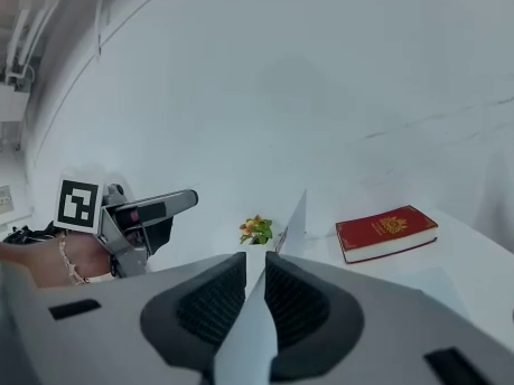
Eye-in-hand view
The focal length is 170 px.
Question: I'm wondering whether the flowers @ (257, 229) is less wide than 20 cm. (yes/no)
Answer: Yes

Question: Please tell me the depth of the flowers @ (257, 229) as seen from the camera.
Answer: 53.9 cm

